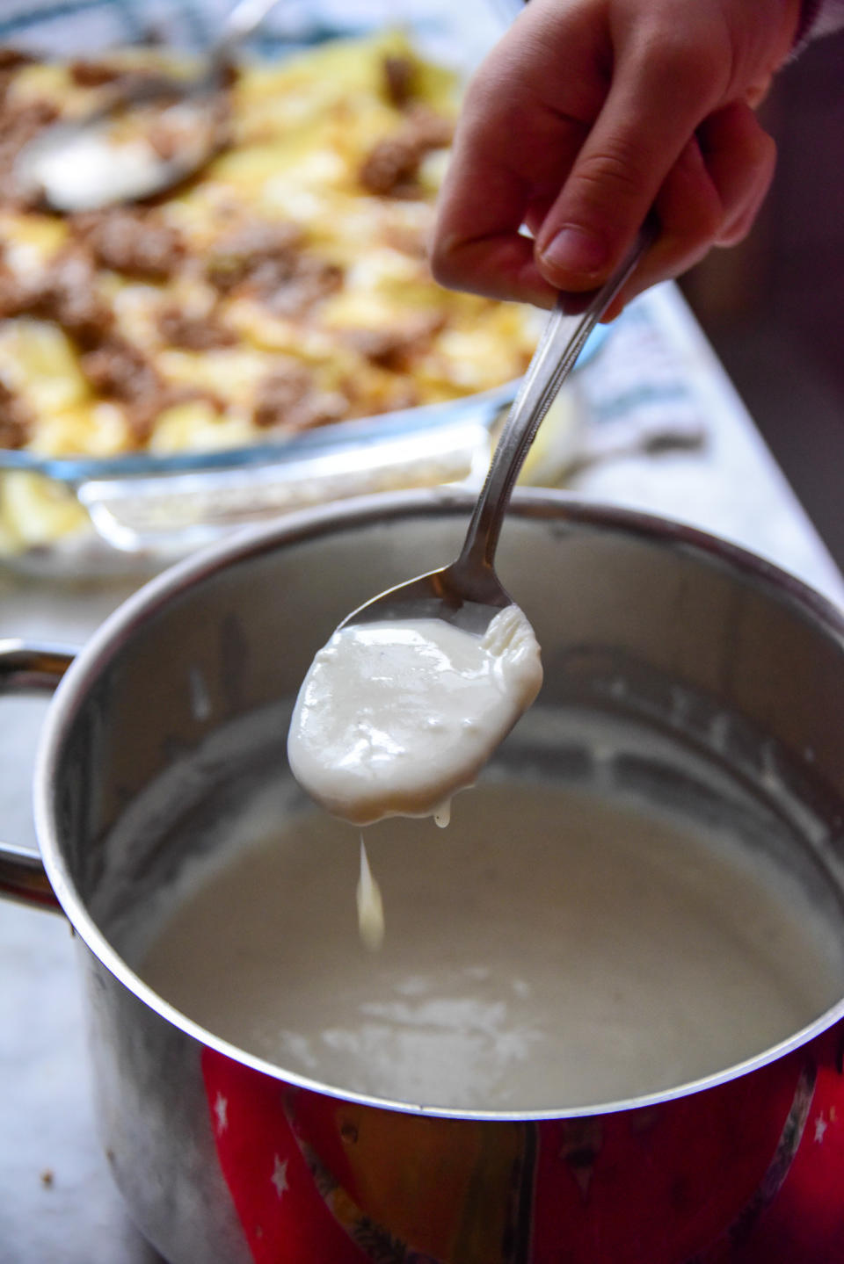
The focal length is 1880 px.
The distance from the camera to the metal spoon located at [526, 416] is 38.1 cm.
